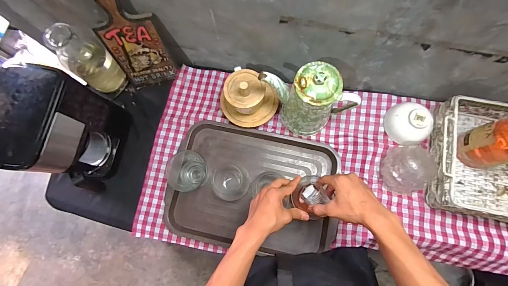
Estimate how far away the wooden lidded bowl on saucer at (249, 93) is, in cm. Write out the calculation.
Endpoints: (249, 69), (249, 127)
True span ≈ 14.8 cm
Span in the image = 127 − 69 = 58 px
Focal length ≈ 250 px
Depth = focal length × true span / span in the image = 250 × 14.8 / 58 = 63.8 cm
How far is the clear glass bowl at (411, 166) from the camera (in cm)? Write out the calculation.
Endpoints: (379, 169), (436, 169)
True span ≈ 13.3 cm
Span in the image = 436 − 379 = 57 px
Depth = focal length × true span / span in the image = 250 × 13.3 / 57 = 58.3 cm
